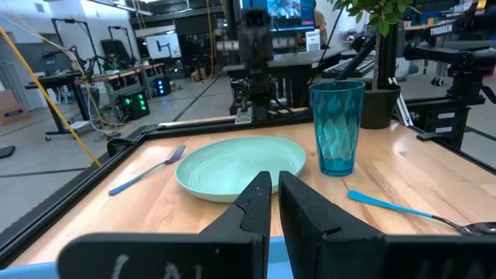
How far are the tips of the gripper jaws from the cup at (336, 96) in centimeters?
31.3
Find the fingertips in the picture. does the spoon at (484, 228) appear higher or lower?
lower
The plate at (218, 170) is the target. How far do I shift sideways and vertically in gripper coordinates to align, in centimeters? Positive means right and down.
[-7.7, 17.4]
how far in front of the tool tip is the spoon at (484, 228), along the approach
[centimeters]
13.9
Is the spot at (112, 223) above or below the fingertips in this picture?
below
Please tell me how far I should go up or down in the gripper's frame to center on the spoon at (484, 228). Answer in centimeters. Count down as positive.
13.5
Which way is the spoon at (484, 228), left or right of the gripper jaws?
right
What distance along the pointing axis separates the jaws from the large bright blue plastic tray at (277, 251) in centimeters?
13.5
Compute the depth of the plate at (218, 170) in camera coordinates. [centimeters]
51.4
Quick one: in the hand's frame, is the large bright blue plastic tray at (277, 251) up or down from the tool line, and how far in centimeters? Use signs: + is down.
16.5
